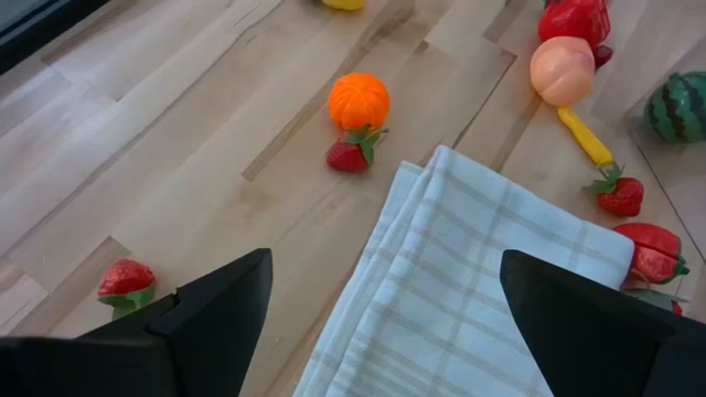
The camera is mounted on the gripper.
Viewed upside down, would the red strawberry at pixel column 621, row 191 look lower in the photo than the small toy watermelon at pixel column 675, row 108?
no

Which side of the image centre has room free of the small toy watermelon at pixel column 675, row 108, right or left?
left

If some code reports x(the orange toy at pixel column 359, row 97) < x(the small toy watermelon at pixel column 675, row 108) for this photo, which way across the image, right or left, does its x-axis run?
right

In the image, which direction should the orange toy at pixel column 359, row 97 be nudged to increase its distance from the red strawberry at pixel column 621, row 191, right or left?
left

